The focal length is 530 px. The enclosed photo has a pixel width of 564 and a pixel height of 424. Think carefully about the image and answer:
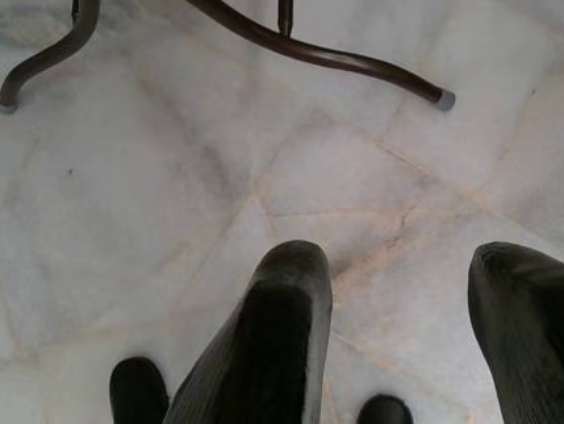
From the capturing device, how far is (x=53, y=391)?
71.8cm

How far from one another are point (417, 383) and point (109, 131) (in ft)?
1.796

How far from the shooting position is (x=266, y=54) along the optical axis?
764 millimetres

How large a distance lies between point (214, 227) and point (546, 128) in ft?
1.503

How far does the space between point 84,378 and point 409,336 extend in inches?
16.79

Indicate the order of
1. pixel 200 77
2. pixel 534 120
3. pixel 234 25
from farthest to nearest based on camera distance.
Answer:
pixel 200 77 → pixel 534 120 → pixel 234 25

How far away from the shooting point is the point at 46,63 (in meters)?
0.702

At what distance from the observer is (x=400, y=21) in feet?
2.415

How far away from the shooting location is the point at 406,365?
63.6 cm

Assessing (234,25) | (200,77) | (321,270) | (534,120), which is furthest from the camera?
(200,77)

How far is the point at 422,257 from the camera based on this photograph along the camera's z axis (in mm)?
662

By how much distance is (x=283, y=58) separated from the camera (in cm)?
75.9

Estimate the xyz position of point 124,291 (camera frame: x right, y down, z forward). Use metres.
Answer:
(-0.210, 0.108, 0.728)

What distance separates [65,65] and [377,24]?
471 millimetres

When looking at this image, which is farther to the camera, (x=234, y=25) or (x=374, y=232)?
(x=374, y=232)

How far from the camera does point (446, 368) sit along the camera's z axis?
0.626m

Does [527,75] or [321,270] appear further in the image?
[527,75]

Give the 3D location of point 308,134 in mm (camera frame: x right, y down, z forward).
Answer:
(37, -104, 728)

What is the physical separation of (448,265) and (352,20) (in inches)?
14.52

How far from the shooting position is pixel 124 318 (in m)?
0.720

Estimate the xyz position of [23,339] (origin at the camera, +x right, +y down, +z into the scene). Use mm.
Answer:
(-348, 172, 743)

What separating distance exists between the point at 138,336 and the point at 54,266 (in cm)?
15.9

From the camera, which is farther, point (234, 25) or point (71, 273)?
point (71, 273)
